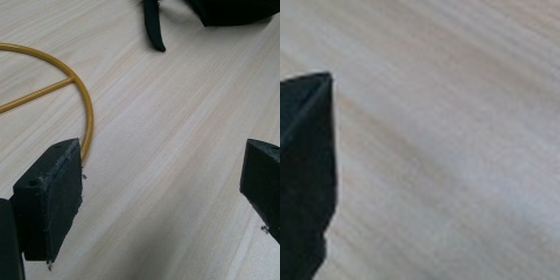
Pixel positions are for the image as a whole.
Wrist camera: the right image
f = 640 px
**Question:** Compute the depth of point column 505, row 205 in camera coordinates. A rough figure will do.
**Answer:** roughly 12 cm

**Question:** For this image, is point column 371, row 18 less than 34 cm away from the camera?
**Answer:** yes

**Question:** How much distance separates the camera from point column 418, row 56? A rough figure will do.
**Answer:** roughly 15 cm

